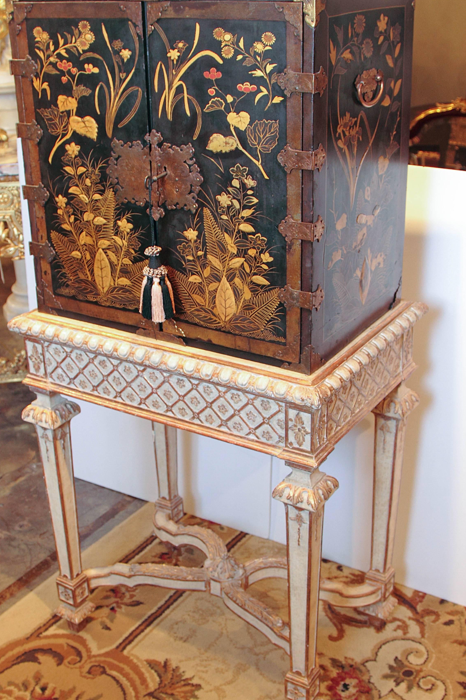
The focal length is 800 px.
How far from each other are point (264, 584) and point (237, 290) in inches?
43.9

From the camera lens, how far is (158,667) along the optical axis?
2034 mm

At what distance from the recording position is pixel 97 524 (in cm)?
262

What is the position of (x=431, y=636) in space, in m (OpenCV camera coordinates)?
(0.53, 0.76, 2.13)

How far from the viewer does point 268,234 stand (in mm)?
1481

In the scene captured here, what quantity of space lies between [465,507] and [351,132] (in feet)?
3.69

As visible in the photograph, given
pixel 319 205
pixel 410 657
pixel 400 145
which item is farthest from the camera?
pixel 410 657

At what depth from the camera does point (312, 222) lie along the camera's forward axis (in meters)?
1.43

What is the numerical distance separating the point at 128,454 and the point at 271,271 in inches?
53.6

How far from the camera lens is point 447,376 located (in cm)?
207

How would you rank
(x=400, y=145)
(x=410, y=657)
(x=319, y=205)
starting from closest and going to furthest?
(x=319, y=205) < (x=400, y=145) < (x=410, y=657)

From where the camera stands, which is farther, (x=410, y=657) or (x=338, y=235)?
(x=410, y=657)

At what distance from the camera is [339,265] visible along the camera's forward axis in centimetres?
156

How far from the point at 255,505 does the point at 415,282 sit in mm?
896

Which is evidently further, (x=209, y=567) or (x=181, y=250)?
(x=209, y=567)

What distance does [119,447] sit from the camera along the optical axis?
2702 mm

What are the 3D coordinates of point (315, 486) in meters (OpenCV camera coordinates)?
(0.17, 0.27, 1.61)

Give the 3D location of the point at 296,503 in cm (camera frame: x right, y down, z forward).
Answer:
(13, 31, 160)

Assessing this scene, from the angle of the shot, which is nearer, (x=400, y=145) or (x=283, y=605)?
(x=400, y=145)

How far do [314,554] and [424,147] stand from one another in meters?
1.66

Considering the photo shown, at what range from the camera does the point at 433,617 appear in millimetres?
2198

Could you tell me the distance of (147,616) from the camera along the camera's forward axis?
87.3 inches

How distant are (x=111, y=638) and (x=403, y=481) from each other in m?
0.90
